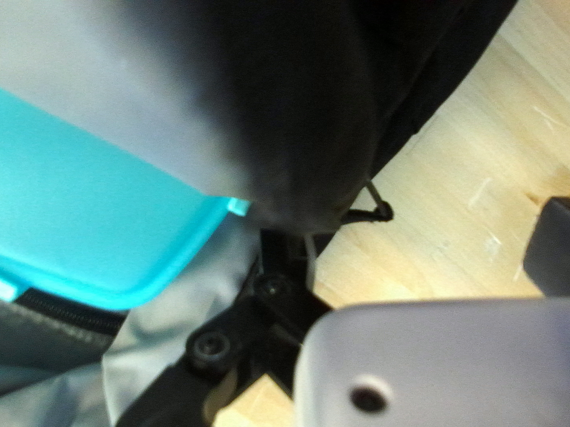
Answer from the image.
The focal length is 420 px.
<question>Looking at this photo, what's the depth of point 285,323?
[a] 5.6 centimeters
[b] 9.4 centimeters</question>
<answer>b</answer>
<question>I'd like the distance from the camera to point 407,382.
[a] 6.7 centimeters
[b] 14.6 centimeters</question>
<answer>a</answer>
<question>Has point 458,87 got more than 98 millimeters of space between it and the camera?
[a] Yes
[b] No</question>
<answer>a</answer>
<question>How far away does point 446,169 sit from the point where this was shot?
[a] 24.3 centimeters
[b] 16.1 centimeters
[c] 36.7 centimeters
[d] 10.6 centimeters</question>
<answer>a</answer>
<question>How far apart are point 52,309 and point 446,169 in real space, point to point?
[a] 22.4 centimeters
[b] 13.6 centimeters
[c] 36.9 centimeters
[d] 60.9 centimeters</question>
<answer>a</answer>
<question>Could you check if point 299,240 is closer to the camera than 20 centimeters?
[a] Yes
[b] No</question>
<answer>a</answer>
